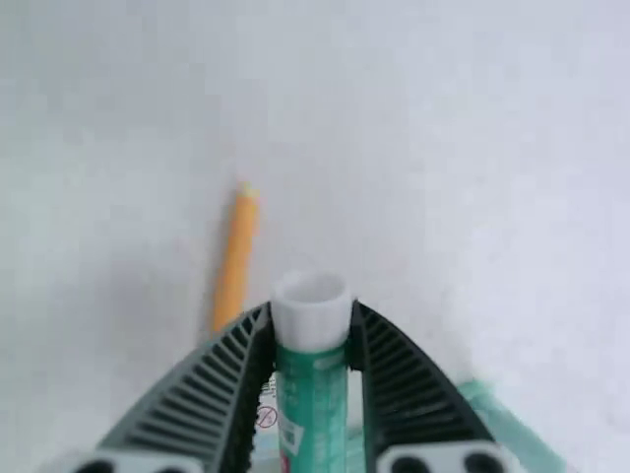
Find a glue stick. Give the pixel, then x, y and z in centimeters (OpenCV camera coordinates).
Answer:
(311, 379), at (0.1, 3.9, 11.9)

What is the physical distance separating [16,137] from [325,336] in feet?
0.461

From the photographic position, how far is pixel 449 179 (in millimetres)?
193

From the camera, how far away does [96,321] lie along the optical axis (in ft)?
0.624

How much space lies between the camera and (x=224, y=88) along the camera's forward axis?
172 mm

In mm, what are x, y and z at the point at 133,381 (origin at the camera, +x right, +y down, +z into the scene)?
(-76, 66, 199)

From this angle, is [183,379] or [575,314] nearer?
[183,379]

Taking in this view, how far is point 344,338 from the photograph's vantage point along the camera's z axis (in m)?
0.119

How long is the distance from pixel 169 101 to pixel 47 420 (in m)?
0.150

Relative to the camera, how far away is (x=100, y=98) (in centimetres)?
16.8

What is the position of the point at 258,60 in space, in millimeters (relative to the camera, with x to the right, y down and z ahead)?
(-18, -65, 171)

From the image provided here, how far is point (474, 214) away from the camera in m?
0.199

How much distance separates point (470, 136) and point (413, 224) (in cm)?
4.3

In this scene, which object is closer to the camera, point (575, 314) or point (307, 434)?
point (307, 434)

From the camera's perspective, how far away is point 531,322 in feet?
0.712

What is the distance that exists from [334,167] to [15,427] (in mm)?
182

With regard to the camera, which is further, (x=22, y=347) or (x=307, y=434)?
(x=22, y=347)

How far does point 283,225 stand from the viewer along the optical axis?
190 mm

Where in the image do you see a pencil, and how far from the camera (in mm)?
(234, 257), 189 mm
